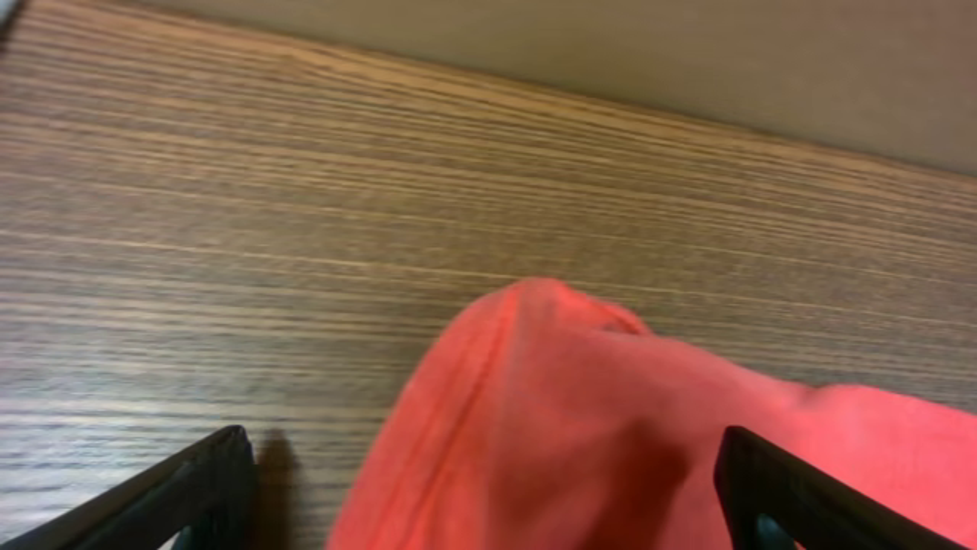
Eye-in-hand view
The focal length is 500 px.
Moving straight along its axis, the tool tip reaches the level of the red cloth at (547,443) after 1.7 centimetres.
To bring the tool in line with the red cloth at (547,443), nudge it right.
